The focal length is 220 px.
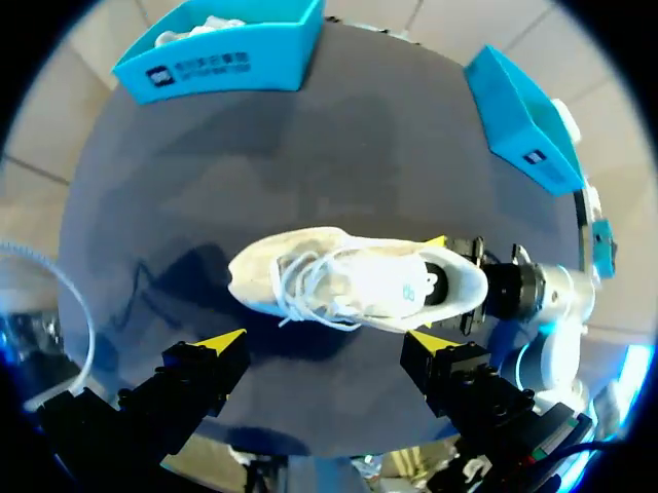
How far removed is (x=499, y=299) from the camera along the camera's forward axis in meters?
0.20

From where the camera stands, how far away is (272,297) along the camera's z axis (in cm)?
19.9

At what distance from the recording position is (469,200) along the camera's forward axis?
0.32 meters

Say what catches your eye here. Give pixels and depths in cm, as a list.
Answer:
- shoe (355, 275): 18.8 cm

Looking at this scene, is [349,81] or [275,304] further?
[349,81]

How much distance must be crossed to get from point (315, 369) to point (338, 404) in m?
0.08

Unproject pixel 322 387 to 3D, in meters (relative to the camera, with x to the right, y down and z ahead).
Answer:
(-0.008, 0.199, 0.273)

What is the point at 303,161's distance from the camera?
288 millimetres

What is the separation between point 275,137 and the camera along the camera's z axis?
28.5cm

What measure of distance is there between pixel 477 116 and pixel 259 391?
69.8 centimetres

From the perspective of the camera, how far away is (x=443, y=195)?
31.2 centimetres

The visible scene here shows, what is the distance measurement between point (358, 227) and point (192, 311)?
26.3 centimetres

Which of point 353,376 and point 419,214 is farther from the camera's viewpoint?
point 419,214

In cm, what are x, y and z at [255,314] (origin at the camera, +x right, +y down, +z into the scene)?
(-9.5, 8.4, 26.9)

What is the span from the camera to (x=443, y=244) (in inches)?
9.84

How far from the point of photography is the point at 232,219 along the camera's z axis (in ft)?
0.89

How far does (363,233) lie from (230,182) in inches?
7.84

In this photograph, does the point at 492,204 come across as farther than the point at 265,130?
Yes
